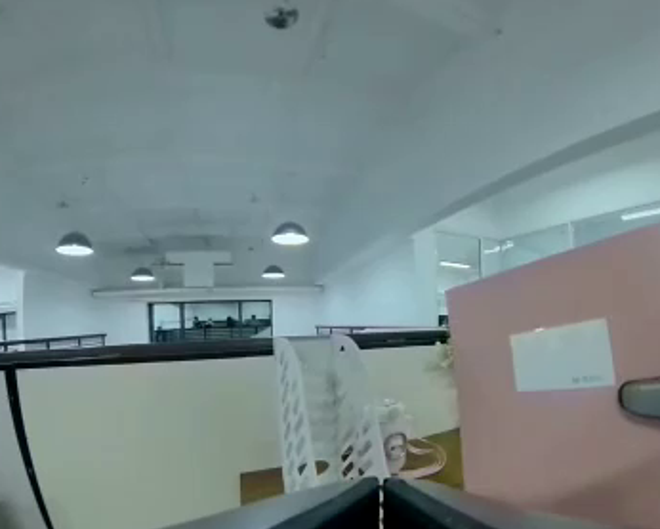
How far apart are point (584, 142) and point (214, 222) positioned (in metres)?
5.203

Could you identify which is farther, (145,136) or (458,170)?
(145,136)

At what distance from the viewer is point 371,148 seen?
12.582 ft

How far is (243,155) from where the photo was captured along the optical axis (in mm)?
3830

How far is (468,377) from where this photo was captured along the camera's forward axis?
26.1 centimetres

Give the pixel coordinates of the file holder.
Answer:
(325, 413)

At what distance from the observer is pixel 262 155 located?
3865 mm

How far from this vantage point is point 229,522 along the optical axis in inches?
2.31

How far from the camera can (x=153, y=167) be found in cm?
374.5

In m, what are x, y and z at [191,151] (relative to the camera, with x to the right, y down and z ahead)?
(-1.758, -1.483, 3.643)

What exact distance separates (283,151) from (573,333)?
158.92 inches

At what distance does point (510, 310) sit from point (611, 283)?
0.312ft

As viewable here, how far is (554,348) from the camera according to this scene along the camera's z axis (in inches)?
7.43

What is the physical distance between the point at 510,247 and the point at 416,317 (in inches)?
72.43

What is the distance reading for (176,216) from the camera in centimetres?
488.9

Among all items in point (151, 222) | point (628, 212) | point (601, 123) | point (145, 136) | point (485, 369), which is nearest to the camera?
point (485, 369)

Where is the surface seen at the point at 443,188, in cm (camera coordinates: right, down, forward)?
(111.5, -81.0, 282.4)

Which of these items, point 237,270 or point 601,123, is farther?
point 237,270
